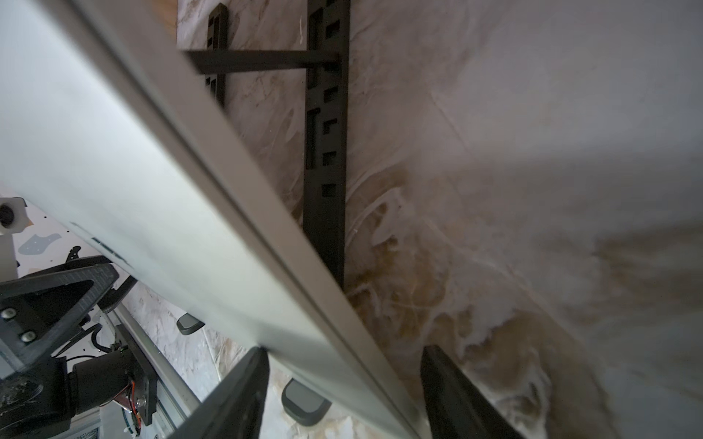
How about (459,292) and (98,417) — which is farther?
(98,417)

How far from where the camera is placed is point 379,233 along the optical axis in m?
0.13

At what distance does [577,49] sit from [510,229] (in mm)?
59

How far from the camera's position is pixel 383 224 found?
12.5 centimetres

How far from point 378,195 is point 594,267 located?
0.275ft

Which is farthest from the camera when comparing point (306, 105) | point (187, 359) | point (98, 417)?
point (98, 417)

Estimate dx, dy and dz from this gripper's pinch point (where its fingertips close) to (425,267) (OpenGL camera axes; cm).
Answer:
(3.5, 3.0, -1.7)

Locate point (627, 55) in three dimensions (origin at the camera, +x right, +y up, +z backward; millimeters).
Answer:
(86, 46, -75)

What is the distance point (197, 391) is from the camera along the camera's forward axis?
0.855 ft

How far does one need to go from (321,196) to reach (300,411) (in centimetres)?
11.9

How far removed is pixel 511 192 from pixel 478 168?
15 millimetres

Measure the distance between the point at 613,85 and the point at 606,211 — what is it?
0.120 ft

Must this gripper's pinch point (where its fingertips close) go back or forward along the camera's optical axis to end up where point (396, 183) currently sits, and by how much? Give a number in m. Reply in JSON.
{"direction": "forward", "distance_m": 0.026}

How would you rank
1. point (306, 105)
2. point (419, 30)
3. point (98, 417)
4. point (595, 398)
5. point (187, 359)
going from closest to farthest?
point (595, 398), point (419, 30), point (306, 105), point (187, 359), point (98, 417)

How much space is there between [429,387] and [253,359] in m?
0.06

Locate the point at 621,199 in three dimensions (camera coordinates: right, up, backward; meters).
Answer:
(0.085, 0.005, -0.076)

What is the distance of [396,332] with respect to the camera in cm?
12.1

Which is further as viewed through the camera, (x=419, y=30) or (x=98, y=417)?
(x=98, y=417)

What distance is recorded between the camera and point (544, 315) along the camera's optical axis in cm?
8.7

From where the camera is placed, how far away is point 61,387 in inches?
12.64

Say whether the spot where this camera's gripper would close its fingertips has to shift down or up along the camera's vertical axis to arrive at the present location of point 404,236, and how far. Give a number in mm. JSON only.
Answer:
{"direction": "up", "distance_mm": 42}

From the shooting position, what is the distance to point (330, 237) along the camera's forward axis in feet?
0.46

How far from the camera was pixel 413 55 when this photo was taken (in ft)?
0.38

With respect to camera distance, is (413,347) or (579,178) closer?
(579,178)

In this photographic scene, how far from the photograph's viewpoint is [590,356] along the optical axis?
8.0 cm

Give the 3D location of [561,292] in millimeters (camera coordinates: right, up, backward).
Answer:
(73, -24, -84)

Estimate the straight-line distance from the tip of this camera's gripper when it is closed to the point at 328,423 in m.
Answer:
0.08
